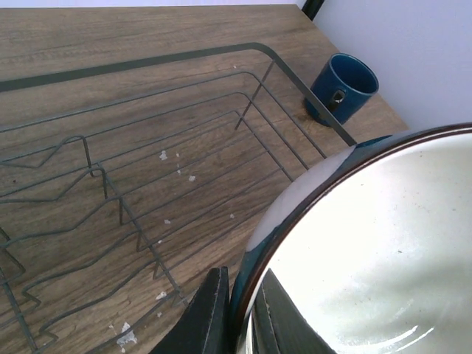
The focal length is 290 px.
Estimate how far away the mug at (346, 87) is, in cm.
44.3
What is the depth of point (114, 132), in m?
0.345
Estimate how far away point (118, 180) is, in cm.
31.6
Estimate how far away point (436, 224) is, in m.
0.111
